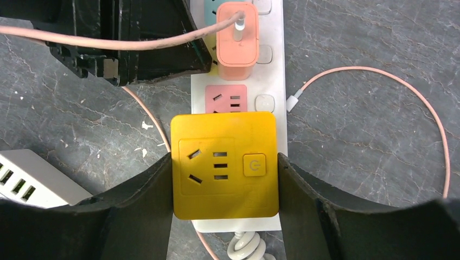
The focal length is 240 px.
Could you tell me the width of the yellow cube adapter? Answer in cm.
~5.7 cm

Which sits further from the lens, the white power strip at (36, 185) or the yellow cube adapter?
The white power strip

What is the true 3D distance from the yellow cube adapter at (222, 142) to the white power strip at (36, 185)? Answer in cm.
~16.4 cm

